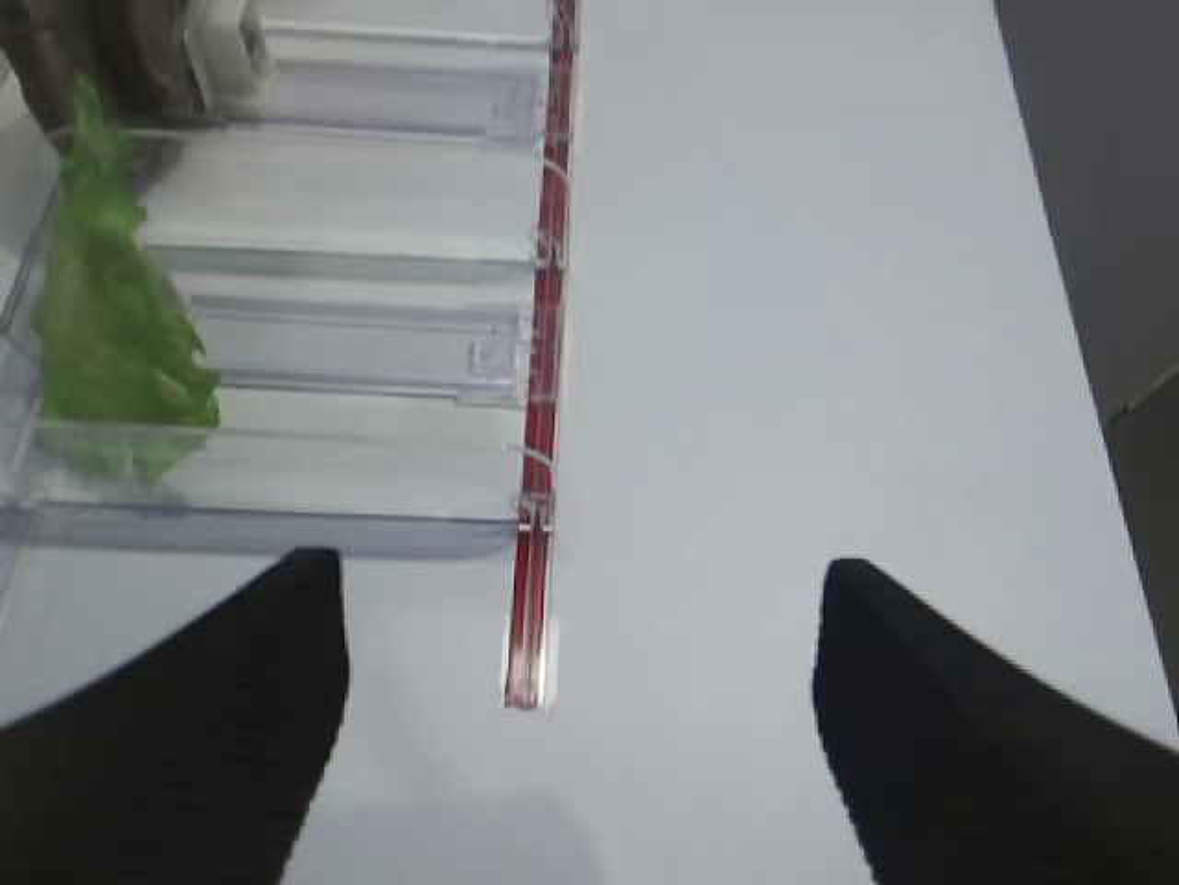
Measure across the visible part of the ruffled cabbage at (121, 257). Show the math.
Actual size ~ 10.5 cm
Endpoints: (115, 124), (132, 474)
Apparent size = sqrt((132 - 115)**2 + (474 - 124)**2) = 350 px
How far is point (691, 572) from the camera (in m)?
0.294
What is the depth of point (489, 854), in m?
0.252
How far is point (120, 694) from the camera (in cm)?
8.0
